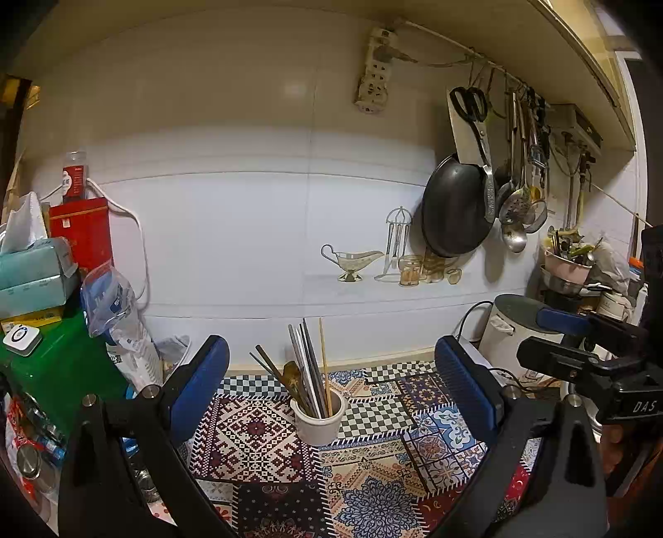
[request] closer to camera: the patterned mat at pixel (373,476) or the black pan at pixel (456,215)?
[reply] patterned mat
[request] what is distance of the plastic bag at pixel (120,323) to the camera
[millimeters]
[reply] 295
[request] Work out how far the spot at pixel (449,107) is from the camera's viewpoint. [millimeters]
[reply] 403
